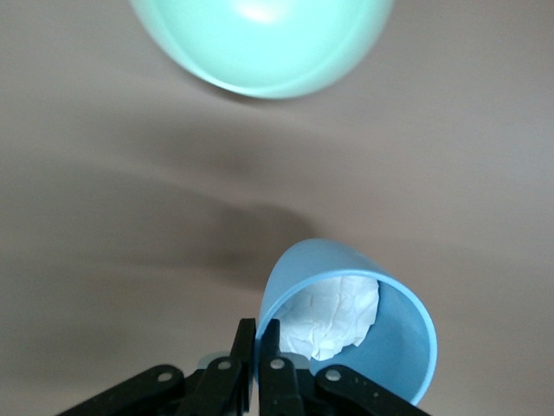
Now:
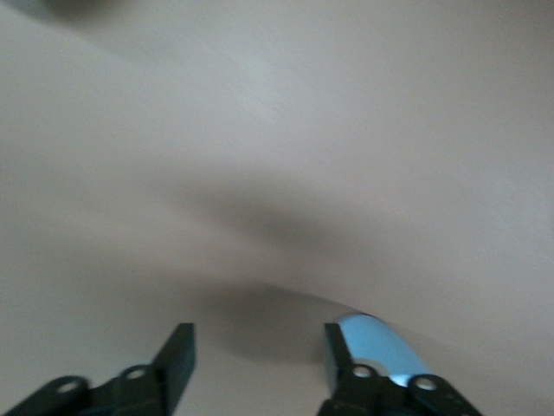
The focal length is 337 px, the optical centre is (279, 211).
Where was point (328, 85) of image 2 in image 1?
[527, 120]
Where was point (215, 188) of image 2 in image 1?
[415, 233]
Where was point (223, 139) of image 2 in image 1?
[425, 186]
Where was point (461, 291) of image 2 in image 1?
out of view
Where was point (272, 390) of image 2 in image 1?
[451, 391]
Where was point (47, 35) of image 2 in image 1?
[253, 111]
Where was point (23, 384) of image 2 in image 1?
out of view
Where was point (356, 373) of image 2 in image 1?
on the gripper
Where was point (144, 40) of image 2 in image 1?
[353, 101]
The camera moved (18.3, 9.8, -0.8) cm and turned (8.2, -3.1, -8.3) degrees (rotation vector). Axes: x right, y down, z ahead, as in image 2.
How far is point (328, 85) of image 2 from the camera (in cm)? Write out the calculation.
Same point in image 1: (527, 120)
Lens distortion: small
Without the rotation = (527, 120) rotated by (-8.2, 3.1, 8.3) degrees = (558, 206)
Disparity in x = 558 - 328 = 230 px
Pixels from centre = 558 - 279 = 279 px
Depth = (focal length * move right - pixels from centre * move ahead) / disparity = (337 * 18.3 - 279 * (-0.8)) / 230 = (6167.1 - (-223.2)) / 230 = 6390.3 / 230 = 27.8 cm
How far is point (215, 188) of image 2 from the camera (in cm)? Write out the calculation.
Same point in image 1: (415, 233)
Lens distortion: small
Without the rotation = (415, 233) rotated by (-8.2, 3.1, 8.3) degrees = (432, 305)
Disparity in x = 432 - 215 = 217 px
Pixels from centre = 432 - 279 = 153 px
Depth = (focal length * move right - pixels from centre * move ahead) / disparity = (337 * 18.3 - 153 * (-0.8)) / 217 = (6167.1 - (-122.4)) / 217 = 6289.5 / 217 = 29.0 cm
